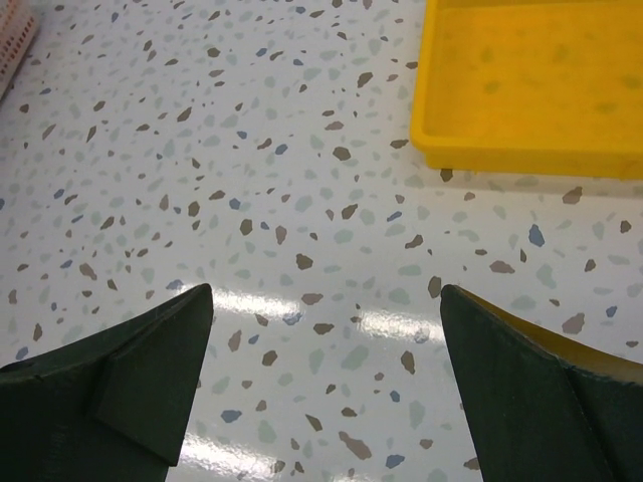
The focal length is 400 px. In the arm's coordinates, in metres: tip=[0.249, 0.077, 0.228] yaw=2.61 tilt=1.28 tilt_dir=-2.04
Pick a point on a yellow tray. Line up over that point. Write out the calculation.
Yellow tray: at (529, 85)
Spot straight below the gripper: (382, 361)
Gap right in the image ≈ 0.170 m
Gap up in the image ≈ 0.273 m
Image right, in the arm's axes = (cos(yaw), sin(yaw)) = (cos(2.61), sin(2.61)) = (-0.862, 0.507)
Image up, in the arm's axes = (-sin(yaw), cos(yaw)) = (-0.507, -0.862)
Move = gap right × image right + gap up × image up = 0.170 × (-0.862, 0.507) + 0.273 × (-0.507, -0.862) = (-0.285, -0.149) m
Goal = tip + move = (0.249, 0.077) + (-0.285, -0.149) = (-0.036, -0.072) m
Length of the move = √((-0.285)² + (-0.149)²) = 0.322 m
Lined up already (within 0.02 m)? 0.322 ≥ 0.02, so no
